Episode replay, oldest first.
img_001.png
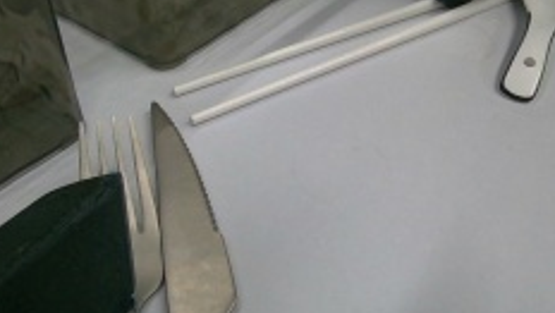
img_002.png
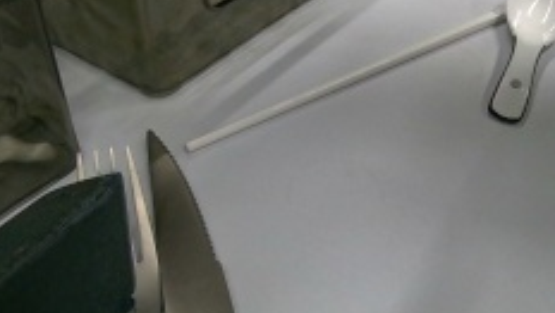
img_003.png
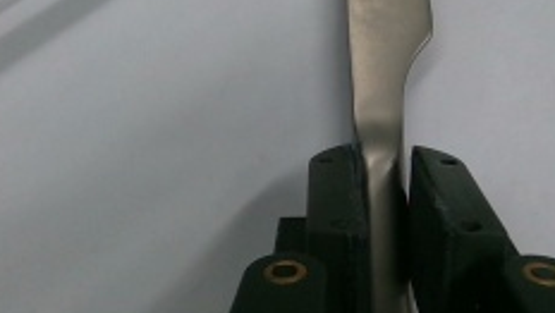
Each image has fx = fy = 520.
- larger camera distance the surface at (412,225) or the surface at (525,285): surface at (412,225)
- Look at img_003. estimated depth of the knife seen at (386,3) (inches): 4.5
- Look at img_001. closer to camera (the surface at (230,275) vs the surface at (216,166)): surface at (230,275)
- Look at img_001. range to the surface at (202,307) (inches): 6.5
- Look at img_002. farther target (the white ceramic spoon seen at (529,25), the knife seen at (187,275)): white ceramic spoon
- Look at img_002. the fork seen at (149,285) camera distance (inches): 7.0
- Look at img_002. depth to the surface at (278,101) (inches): 9.9
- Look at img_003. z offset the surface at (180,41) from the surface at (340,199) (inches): 2.0
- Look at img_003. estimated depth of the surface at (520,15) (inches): 5.1
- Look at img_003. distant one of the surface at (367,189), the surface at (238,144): surface at (238,144)
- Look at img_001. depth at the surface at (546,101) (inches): 9.5
